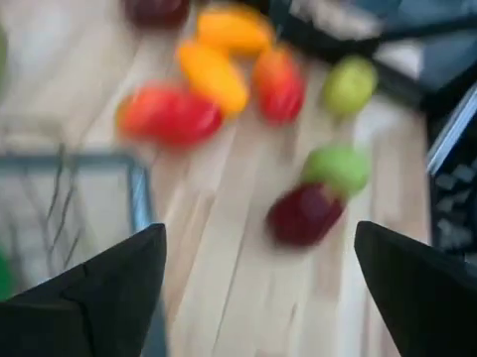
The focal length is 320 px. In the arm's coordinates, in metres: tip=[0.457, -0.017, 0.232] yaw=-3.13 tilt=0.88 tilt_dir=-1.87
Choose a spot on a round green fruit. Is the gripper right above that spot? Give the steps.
Round green fruit: pixel (351, 80)
Spot straight below the gripper: (157, 307)
Gap right in the picture ≈ 0.227 m
Gap up in the picture ≈ 0.299 m
Picture right, in the arm's axes = (cos(yaw), sin(yaw)) = (cos(-3.13), sin(-3.13)) = (-1.000, -0.012)
Picture up, in the arm's axes = (-sin(yaw), cos(yaw)) = (0.012, -1.000)
Move = gap right × picture right + gap up × picture up = 0.227 × (-1.000, -0.012) + 0.299 × (0.012, -1.000) = (-0.223, -0.302) m
New position = tip + move = (0.457, -0.017) + (-0.223, -0.302) = (0.234, -0.319) m
Distance to move = √((-0.223)² + (-0.302)²) = 0.375 m
Lined up (within 0.02 m)? 0.375 ≥ 0.02, so no
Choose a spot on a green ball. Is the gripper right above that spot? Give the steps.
Green ball: pixel (338, 167)
Spot straight below the gripper: (157, 307)
Gap right in the picture ≈ 0.187 m
Gap up in the picture ≈ 0.157 m
Picture right, in the arm's axes = (cos(yaw), sin(yaw)) = (cos(-3.13), sin(-3.13)) = (-1.000, -0.012)
Picture up, in the arm's axes = (-sin(yaw), cos(yaw)) = (0.012, -1.000)
Move = gap right × picture right + gap up × picture up = 0.187 × (-1.000, -0.012) + 0.157 × (0.012, -1.000) = (-0.185, -0.159) m
New position = tip + move = (0.457, -0.017) + (-0.185, -0.159) = (0.272, -0.176) m
Distance to move = √((-0.185)² + (-0.159)²) = 0.244 m
Lined up (within 0.02 m)? 0.244 ≥ 0.02, so no
